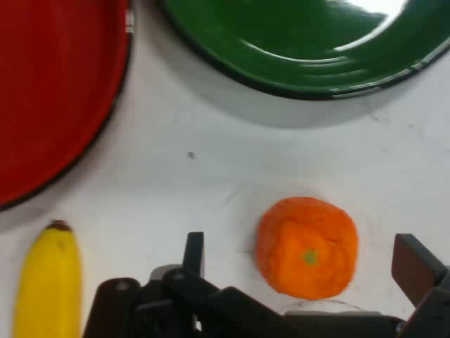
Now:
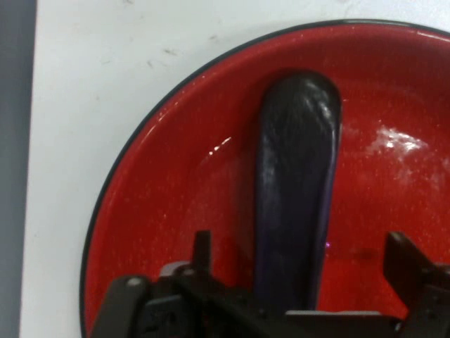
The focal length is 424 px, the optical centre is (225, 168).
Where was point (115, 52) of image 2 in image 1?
out of view
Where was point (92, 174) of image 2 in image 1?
out of view
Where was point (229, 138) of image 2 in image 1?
out of view
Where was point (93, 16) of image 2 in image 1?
out of view
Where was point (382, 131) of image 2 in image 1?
out of view
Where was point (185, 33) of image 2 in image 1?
out of view
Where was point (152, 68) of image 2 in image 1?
out of view
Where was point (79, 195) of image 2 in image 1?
out of view
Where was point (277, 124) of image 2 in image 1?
out of view
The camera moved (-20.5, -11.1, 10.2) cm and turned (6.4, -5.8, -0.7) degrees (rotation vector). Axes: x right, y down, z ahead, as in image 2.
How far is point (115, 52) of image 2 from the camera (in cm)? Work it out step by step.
Match in image 1: out of view, so can't triangulate
Depth ~ 25.2 cm
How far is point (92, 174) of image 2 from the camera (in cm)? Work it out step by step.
Match in image 1: out of view, so can't triangulate
Depth ~ 24.4 cm
